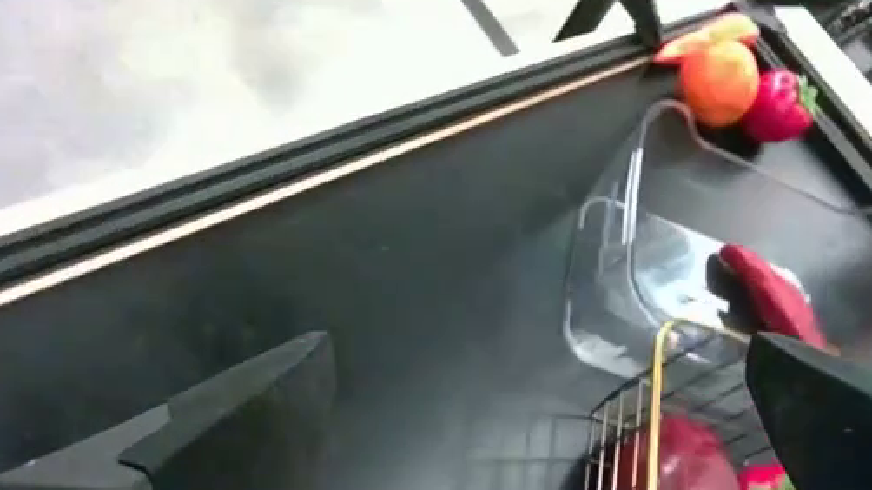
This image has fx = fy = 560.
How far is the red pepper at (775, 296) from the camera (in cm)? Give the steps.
Real size ≈ 3.5 cm
Endpoints: (756, 309), (794, 285)
Apparent size = √((794 - 756)² + (309 - 285)²) = 45 px
Depth = focal length × real size / apparent size = 560 × 3.5 / 45 = 43.6 cm
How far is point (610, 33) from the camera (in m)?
0.53
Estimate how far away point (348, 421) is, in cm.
32.4
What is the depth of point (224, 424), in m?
0.07
